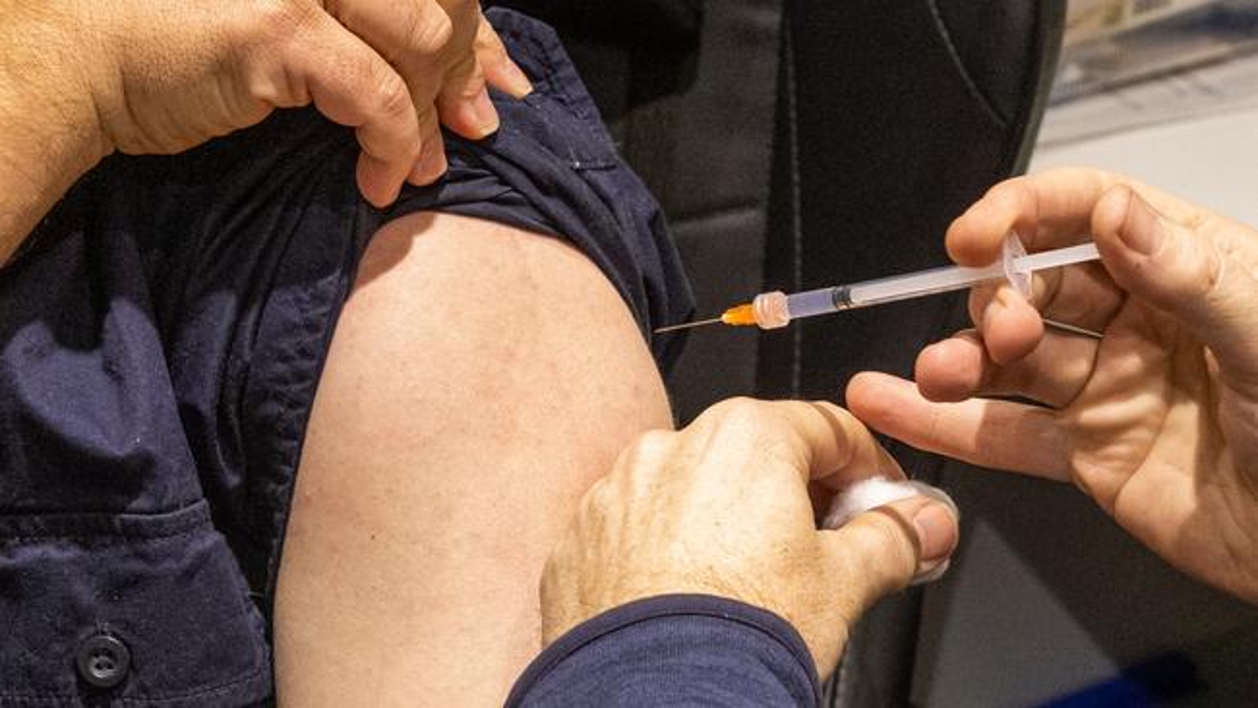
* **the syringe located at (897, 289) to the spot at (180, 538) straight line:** 22.2 centimeters.
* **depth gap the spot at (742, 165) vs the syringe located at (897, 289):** 10.9 centimeters.
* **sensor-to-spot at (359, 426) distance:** 58.3 centimeters.
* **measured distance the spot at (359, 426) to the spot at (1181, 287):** 23.2 centimeters.
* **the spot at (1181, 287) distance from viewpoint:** 57.0 centimeters.
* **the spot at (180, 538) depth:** 58.9 centimeters.
